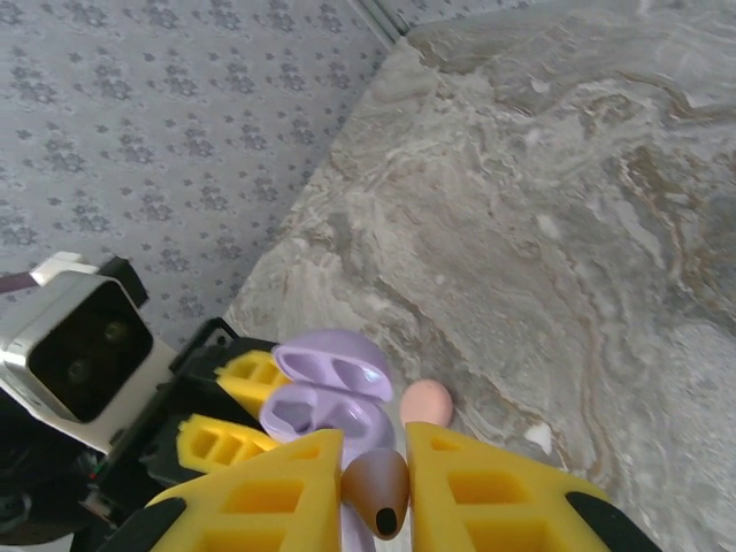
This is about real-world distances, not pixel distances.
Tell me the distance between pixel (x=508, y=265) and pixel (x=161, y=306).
550 millimeters.
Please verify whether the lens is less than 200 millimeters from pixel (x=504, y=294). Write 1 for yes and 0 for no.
0
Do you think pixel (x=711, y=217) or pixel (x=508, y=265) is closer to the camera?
Pixel (x=711, y=217).
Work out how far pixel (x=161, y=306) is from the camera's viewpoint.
707 millimeters.
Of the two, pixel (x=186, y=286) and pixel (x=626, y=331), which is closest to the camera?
Pixel (x=626, y=331).
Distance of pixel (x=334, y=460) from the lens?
76 millimeters.
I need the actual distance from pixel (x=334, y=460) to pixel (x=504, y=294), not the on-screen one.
340 millimeters.
